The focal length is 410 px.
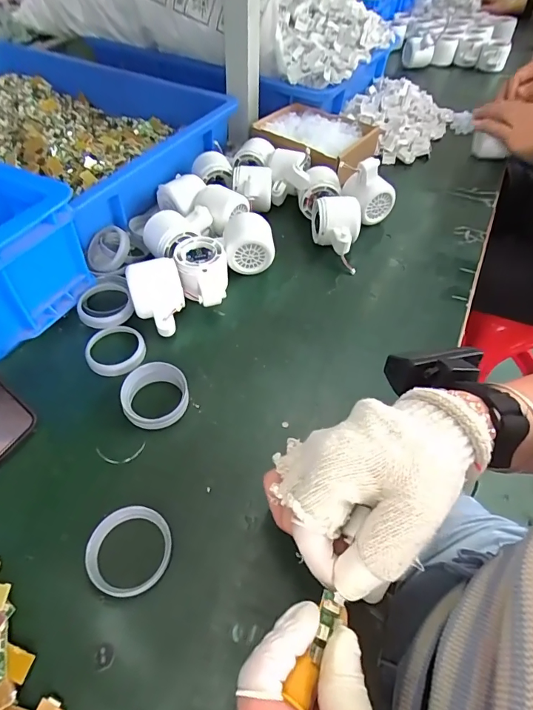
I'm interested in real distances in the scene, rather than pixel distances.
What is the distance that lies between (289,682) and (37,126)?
2.605 feet

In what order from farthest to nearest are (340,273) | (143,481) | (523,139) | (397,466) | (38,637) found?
(523,139) → (340,273) → (143,481) → (38,637) → (397,466)

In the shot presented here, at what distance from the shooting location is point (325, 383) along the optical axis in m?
0.412

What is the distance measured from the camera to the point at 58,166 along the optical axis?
58.1cm

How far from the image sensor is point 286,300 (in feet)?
1.561

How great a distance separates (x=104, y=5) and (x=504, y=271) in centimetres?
93.6

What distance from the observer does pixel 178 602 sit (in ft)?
0.933

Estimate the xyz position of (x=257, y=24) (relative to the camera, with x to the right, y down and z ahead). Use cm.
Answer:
(-1.4, -50.5, 61.6)

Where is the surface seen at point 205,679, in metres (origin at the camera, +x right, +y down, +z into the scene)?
(-0.038, 0.201, 0.260)

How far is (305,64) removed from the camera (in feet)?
2.235

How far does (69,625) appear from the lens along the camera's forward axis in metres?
0.273

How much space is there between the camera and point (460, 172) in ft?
2.409

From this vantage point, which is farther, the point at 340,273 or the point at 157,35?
the point at 157,35

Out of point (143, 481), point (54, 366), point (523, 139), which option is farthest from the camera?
point (523, 139)

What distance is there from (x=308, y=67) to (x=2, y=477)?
0.736 m

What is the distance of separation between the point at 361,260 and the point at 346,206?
6.9 cm

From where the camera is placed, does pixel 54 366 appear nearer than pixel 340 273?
Yes

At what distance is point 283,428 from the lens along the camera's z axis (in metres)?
0.377

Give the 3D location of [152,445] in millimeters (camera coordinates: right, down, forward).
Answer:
(-100, 79, 360)

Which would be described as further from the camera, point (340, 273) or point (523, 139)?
point (523, 139)

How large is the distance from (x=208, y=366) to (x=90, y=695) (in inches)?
10.16

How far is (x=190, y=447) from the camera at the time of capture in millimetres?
362

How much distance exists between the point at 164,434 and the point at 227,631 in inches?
6.23
